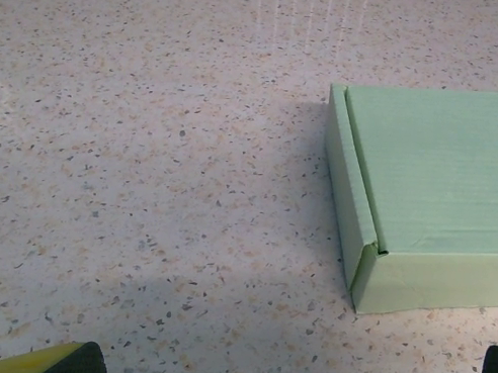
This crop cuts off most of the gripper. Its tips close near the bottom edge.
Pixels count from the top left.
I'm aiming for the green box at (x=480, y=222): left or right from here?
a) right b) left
a)
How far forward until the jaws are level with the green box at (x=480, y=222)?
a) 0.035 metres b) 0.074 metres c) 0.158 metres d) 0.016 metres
b)
